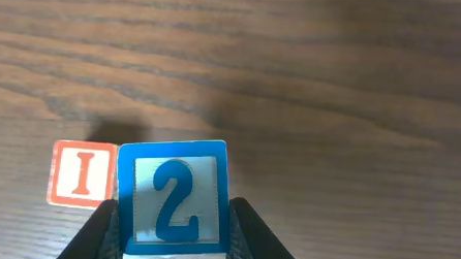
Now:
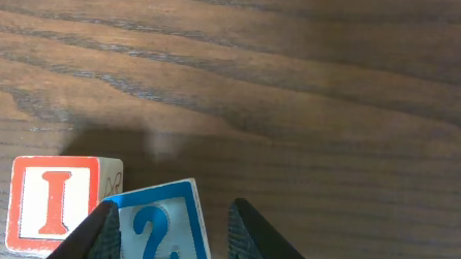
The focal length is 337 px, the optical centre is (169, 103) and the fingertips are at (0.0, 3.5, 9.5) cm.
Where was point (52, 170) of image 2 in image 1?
[81, 151]
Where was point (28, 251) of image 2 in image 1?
[63, 205]
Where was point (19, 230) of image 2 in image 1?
[57, 191]
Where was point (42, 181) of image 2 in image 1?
[75, 157]
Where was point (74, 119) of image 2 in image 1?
[91, 118]
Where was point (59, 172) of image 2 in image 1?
[86, 153]
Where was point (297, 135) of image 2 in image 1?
[254, 129]
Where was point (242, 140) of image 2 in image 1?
[215, 133]
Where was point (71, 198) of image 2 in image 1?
[94, 171]
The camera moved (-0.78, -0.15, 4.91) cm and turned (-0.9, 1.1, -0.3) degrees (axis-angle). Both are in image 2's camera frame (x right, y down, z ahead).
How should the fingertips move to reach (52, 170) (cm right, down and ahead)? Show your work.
Same point in image 1: (81, 151)
Lens distortion: small
With the camera's turn undone = (81, 151) rotated by (0.9, -1.1, 0.3) degrees = (74, 145)
Shift in y = 145 − 170 = -25 px
Pixels from centre = 145 − 103 = 42 px
Depth = (focal length × move down − pixels from centre × move ahead) / shift = (337 × (-0.15) − 42 × 4.91) / (-25) = (-50.55 − 206.22) / (-25) = -256.77 / (-25) = 10.3 cm
Right of the camera = (x − centre x) × depth / focal length = (52 − 169) × 10.3 / 337 = -3.6 cm
Down from the camera = (y − centre y) × depth / focal length = (170 − 103) × 10.3 / 337 = 2.0 cm
Offset = (right, down, depth) − fingertips = (-3.6, 2.0, 10.3) − (0.0, 3.5, 9.5) = (-3.6, -1.5, 0.8) cm
If I closed now, would that point be between the fingertips? maybe
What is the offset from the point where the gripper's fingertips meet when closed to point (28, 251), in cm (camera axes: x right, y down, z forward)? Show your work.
Same point in image 1: (63, 205)
Lens distortion: small
With the camera's turn undone = (63, 205) rotated by (0.9, -1.1, 0.3) degrees = (56, 199)
Shift in y = 199 − 251 = -52 px
Pixels from centre = 199 − 103 = 96 px
Depth = (focal length × move down − pixels from centre × move ahead) / shift = (337 × (-0.15) − 96 × 4.91) / (-52) = (-50.55 − 471.36) / (-52) = -521.91 / (-52) = 10.0 cm
Right of the camera = (x − centre x) × depth / focal length = (28 − 169) × 10.0 / 337 = -4.2 cm
Down from the camera = (y − centre y) × depth / focal length = (251 − 103) × 10.0 / 337 = 4.4 cm
Offset = (right, down, depth) − fingertips = (-4.2, 4.4, 10.0) − (0.0, 3.5, 9.5) = (-4.2, 0.9, 0.5) cm
If I closed now, would that point be between the fingertips? maybe
